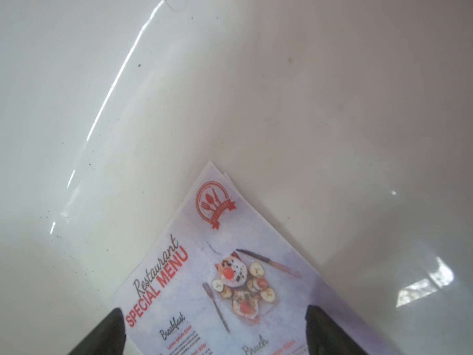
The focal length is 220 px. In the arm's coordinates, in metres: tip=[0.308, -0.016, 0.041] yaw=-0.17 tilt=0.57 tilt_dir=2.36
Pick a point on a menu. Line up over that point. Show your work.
Menu: at (214, 299)
Spot straight below the gripper: (242, 288)
Error right in the image ≈ -0.017 m
Error up in the image ≈ -0.012 m
Image right, in the arm's axes = (cos(yaw), sin(yaw)) = (cos(-0.17), sin(-0.17)) = (0.986, -0.169)
Image up, in the arm's axes = (-sin(yaw), cos(yaw)) = (0.169, 0.986)
Move = error right · image right + error up · image up = -0.017 · (0.986, -0.169) + (-0.012) · (0.169, 0.986) = (-0.019, -0.009) m
Goal = tip + move = (0.308, -0.016) + (-0.019, -0.009) = (0.289, -0.025) m
Distance to move = √((-0.019)² + (-0.009)²) = 0.021 m
Lined up already (within 0.02 m)? 0.021 ≥ 0.02, so no
